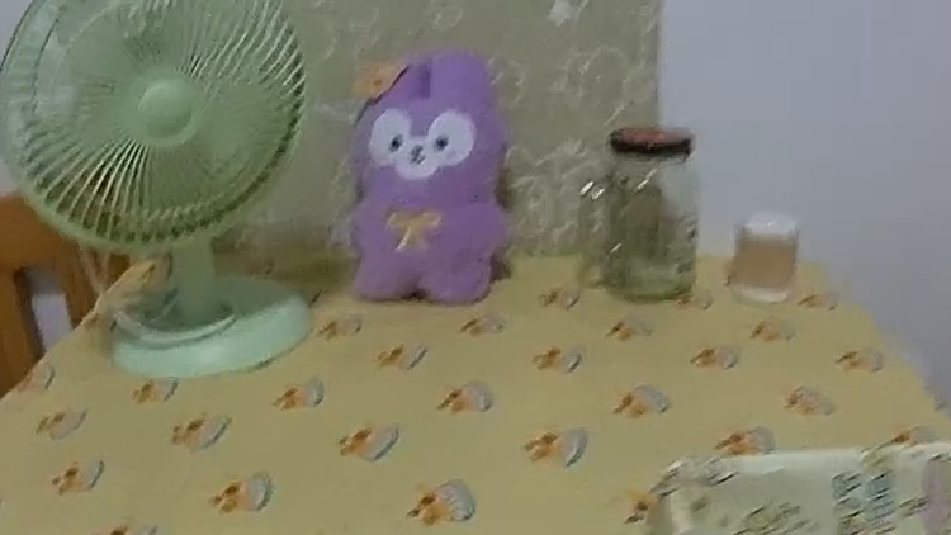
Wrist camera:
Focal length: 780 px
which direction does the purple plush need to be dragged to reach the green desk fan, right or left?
left

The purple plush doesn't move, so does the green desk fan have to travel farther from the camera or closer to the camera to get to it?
farther

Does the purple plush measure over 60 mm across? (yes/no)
yes

